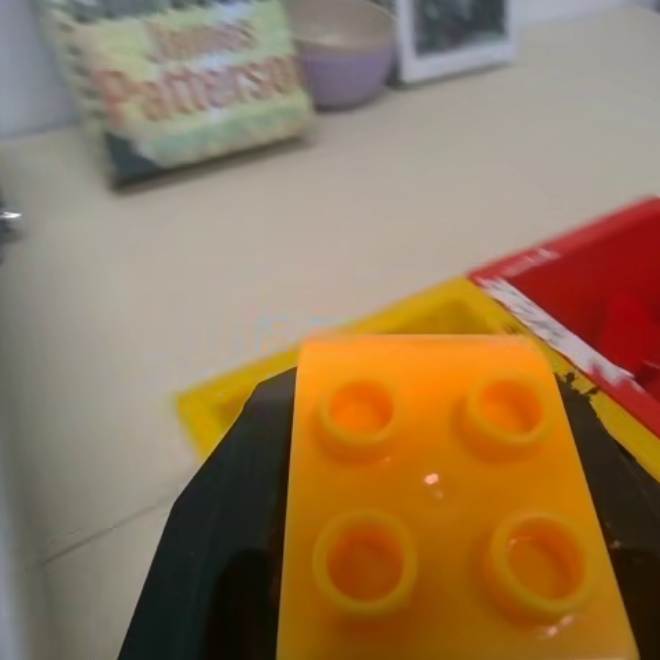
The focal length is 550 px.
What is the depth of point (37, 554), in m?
0.221
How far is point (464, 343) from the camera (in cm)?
7.9
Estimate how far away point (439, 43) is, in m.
0.553
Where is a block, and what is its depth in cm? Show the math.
Pixel: (444, 535)
Endpoints: (288, 497), (589, 497)
Apparent size = 589 - 288 = 301 px
True size: about 3.6 cm
Depth = focal length * true size / apparent size = 550 * 3.6 / 301 = 6.6 cm
